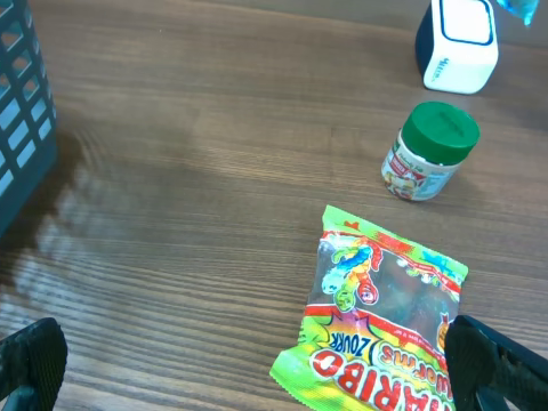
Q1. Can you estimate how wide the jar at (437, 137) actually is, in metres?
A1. 0.065 metres.

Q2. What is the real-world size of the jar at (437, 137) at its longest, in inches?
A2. 4.0 inches.

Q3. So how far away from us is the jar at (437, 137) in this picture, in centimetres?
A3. 33.7 centimetres.

